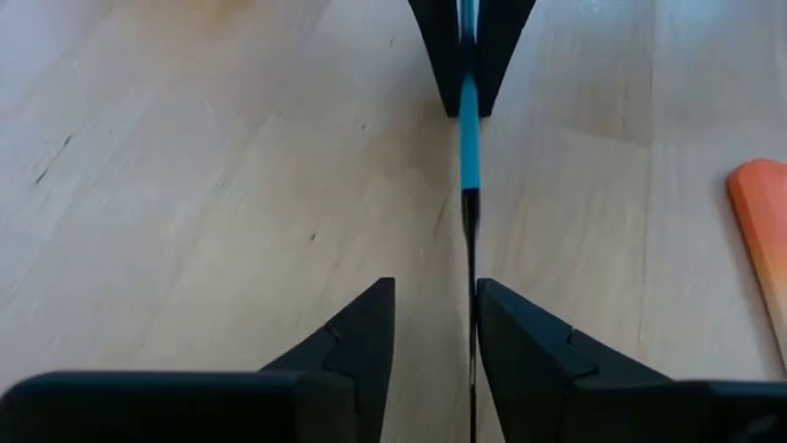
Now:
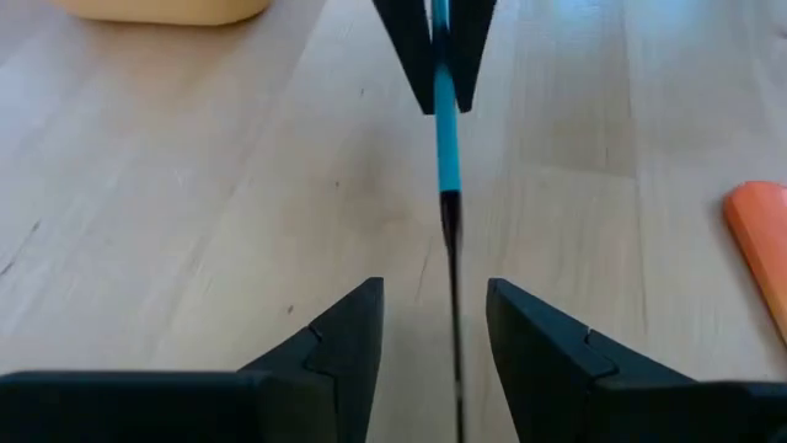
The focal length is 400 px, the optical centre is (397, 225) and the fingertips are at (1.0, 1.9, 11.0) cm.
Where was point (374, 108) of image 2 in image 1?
[402, 59]
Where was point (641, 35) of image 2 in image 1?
[670, 10]
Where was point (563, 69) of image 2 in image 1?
[591, 38]
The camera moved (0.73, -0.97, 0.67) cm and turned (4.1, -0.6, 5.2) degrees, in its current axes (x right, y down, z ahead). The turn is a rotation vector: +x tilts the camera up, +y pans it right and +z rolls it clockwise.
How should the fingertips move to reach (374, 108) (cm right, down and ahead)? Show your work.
Same point in image 1: (402, 59)
Lens distortion: small
With the camera's turn undone = (402, 59) rotated by (-4.1, 0.6, -5.2) degrees = (393, 92)
Disparity in x = 393 - 374 = 19 px
Pixels from centre = 393 - 397 = -4 px
Depth = (focal length * move right - pixels from centre * move ahead) / disparity = (400 * 0.73 - (-4) * 0.67) / 19 = (292 - (-2.68)) / 19 = 294.68 / 19 = 15.5 cm
Right of the camera = (x - centre x) * depth / focal length = (374 - 397) * 15.5 / 400 = -0.9 cm
Down from the camera = (y - centre y) * depth / focal length = (108 - 225) * 15.5 / 400 = -4.5 cm
From the fingertips = (right, down, depth) - fingertips = (-0.9, -4.5, 15.5) - (1.0, 1.9, 11.0) = (-1.9, -6.4, 4.5) cm
Would the fingertips close on that exact spot? no
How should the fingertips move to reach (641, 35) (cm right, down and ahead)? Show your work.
Same point in image 1: (670, 10)
Lens distortion: small
With the camera's turn undone = (670, 10) rotated by (-4.1, 0.6, -5.2) degrees = (647, 21)
Disparity in y = 21 - 35 = -14 px
Pixels from centre = 21 - 225 = -204 px
Depth = (focal length * move down - pixels from centre * move ahead) / disparity = (400 * (-0.97) - (-204) * 0.67) / (-14) = (-388 - (-136.68)) / (-14) = -251.32 / (-14) = 18.0 cm
Right of the camera ~ 11.2 cm
Down from the camera ~ -8.7 cm
From the fingertips = (right, down, depth) - fingertips = (11.2, -8.7, 18.0) - (1.0, 1.9, 11.0) = (10.2, -10.6, 7.0) cm
Would the fingertips close on that exact spot? no
